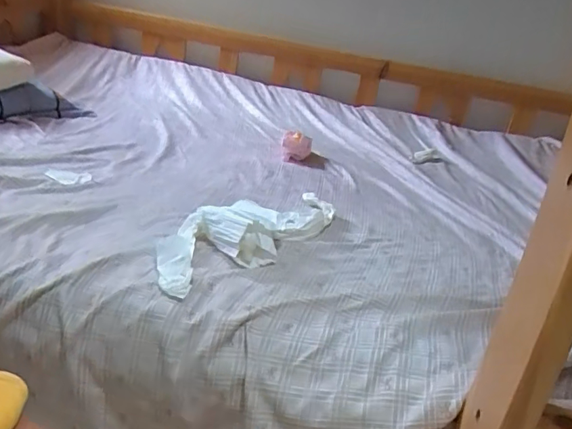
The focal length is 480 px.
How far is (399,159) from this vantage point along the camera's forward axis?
1419 mm

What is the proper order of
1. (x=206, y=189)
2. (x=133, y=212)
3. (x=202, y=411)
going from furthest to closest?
(x=206, y=189) > (x=133, y=212) > (x=202, y=411)

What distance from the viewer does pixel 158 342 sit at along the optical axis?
61.4 cm

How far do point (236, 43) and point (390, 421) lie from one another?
1.576 meters

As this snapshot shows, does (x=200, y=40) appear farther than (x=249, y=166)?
Yes

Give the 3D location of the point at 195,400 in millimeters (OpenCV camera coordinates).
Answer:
(-114, 235, 609)

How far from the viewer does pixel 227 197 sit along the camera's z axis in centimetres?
107.3

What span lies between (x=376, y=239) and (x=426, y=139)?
0.819 m

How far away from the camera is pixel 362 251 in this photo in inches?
34.74

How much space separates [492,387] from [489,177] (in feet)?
3.140

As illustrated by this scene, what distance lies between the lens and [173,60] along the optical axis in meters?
1.996

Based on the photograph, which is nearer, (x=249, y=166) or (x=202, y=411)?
(x=202, y=411)

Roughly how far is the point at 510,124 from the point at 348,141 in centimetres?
56.8

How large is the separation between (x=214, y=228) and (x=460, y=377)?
442mm

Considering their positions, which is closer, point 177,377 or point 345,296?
point 177,377

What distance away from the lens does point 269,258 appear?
78.0 centimetres

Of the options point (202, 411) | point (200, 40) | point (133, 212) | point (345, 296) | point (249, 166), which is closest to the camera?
point (202, 411)

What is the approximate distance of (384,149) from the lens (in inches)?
58.48

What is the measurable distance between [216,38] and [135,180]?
0.931 metres

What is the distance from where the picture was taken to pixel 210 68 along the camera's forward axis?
1.958 meters

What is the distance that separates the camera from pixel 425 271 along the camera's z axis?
0.850 meters

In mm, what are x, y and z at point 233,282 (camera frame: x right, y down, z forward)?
(-79, 102, 720)

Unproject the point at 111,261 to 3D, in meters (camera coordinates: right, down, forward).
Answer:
(-0.263, 0.071, 0.725)
